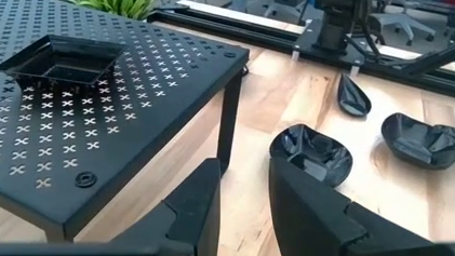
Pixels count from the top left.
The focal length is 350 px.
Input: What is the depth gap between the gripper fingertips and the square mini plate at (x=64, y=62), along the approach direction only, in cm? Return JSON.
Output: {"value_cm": 14.9}
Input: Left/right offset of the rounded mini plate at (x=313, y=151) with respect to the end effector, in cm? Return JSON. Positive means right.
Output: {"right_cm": 9.7}
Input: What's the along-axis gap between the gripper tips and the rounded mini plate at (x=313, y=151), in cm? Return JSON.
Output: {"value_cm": 24.8}
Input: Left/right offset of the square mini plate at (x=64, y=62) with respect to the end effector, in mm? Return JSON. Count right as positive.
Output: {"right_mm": -118}
